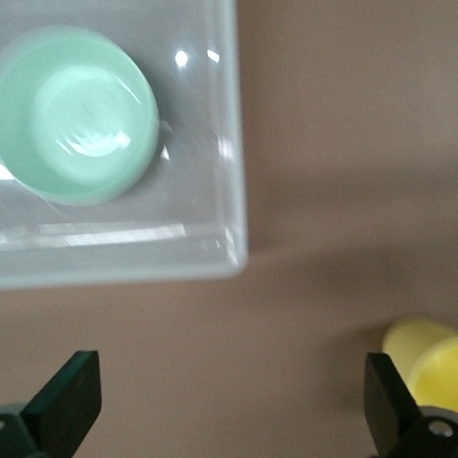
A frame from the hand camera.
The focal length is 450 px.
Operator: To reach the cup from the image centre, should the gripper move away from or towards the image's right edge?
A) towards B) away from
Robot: A)
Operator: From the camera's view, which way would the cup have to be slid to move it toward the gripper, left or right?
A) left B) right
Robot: A)
